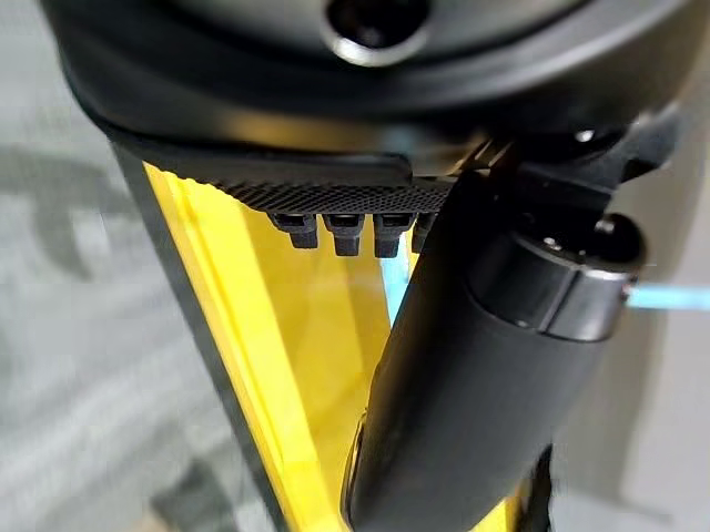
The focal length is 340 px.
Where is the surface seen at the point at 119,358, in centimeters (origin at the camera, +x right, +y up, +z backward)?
(-45.0, -13.9, -59.4)

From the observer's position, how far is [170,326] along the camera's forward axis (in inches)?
26.10

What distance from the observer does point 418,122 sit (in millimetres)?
49

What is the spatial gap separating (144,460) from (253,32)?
0.82m

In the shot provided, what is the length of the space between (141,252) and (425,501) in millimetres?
687

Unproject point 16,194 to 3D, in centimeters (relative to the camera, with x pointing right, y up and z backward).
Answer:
(-50.8, 12.3, -46.7)

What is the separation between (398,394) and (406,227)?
0.288 ft

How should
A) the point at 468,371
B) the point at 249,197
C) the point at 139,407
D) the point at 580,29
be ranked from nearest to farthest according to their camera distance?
the point at 580,29, the point at 468,371, the point at 249,197, the point at 139,407

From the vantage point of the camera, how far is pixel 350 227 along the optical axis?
6.27 inches

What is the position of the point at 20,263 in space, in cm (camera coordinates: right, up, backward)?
(-51.0, 2.5, -47.8)

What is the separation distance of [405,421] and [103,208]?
26.58 inches

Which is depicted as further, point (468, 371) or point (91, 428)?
point (91, 428)

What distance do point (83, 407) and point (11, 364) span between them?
12.8 cm

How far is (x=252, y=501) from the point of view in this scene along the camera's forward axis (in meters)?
0.87

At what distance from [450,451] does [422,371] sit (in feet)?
0.07

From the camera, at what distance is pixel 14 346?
47.9cm

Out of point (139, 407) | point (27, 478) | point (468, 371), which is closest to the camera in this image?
point (468, 371)

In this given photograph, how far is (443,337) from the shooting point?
6.1 cm

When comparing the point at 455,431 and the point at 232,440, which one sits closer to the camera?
the point at 455,431

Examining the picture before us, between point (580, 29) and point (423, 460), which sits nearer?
point (580, 29)

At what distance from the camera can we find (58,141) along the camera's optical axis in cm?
49.6

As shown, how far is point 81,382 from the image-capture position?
55.1 cm

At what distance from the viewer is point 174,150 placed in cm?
5.7
